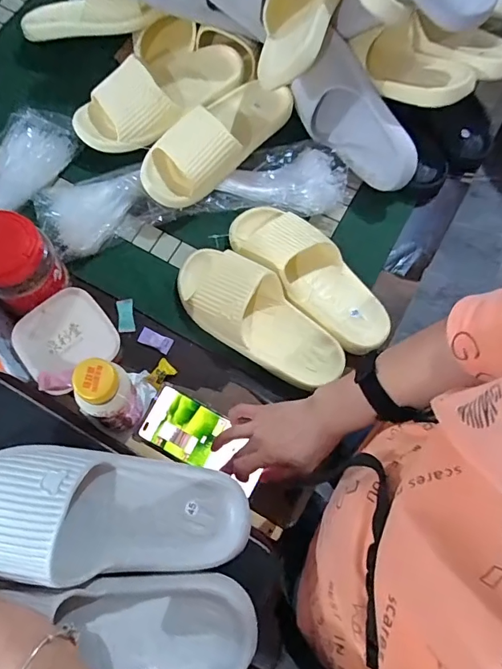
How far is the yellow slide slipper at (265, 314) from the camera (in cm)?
56.1
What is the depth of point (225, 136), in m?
0.583
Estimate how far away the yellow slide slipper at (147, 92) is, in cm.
64.7
